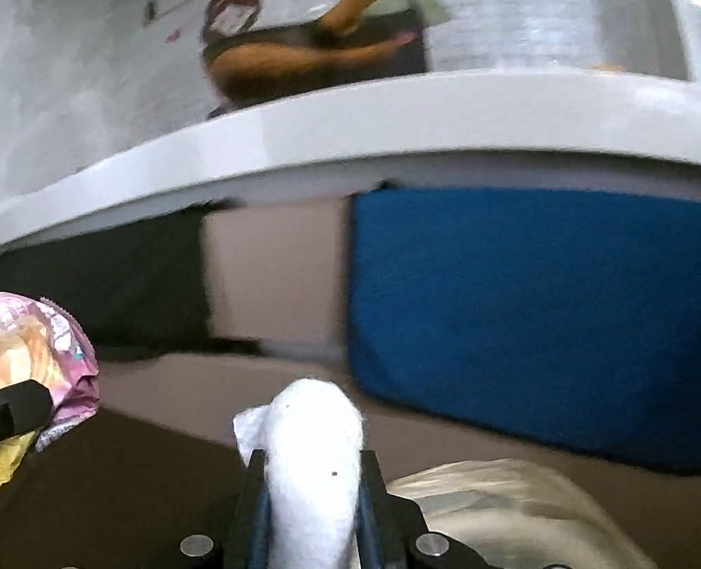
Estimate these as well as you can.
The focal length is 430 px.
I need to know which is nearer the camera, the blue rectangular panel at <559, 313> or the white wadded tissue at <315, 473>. white wadded tissue
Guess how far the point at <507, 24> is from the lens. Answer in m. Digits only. 0.683
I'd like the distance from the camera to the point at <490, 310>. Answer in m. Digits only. 0.302
